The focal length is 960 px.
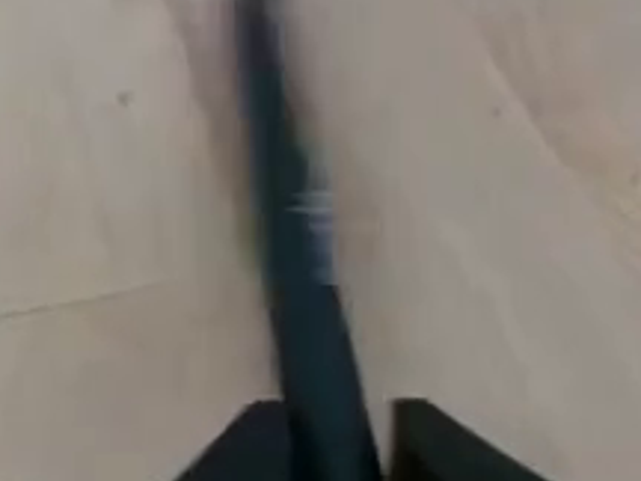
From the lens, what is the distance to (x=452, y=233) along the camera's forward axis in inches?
3.90

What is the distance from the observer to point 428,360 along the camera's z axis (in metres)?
0.09

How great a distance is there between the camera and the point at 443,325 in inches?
3.56

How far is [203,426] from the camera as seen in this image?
0.265ft

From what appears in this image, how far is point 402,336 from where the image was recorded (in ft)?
0.29

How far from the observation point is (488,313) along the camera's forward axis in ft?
0.30
